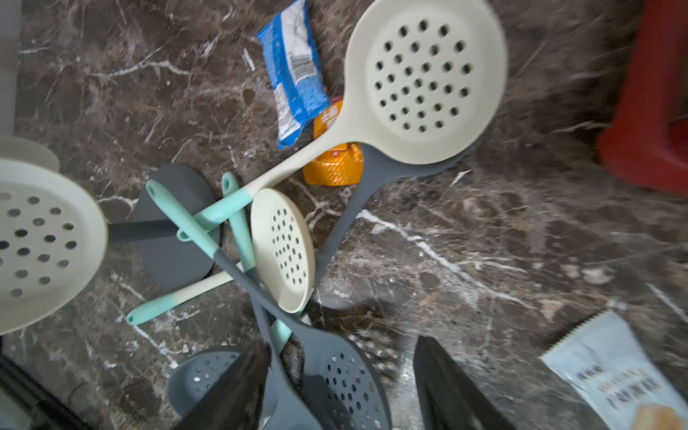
If I'm looking through this camera, how far away is the spot at (595, 150)?
16.5 centimeters

How far would I have to move to get from the spot at (595, 150) to the spot at (371, 291) in a straight line?
19.0 centimeters

If I'm looking through this camera, how far away is the spot at (167, 326)?
30.4 centimeters

Depth reading at the spot at (204, 402)?
6.3 centimeters

Range to the spot at (371, 291)?
21.9 centimeters

Check: the spot at (346, 392) nearer than 10 centimeters to camera? True or false?
False

For the log: distance between the spot at (570, 338) and the spot at (576, 135)?
13.2 centimeters

Estimate the distance from the camera to the spot at (570, 338).
16.7 centimeters

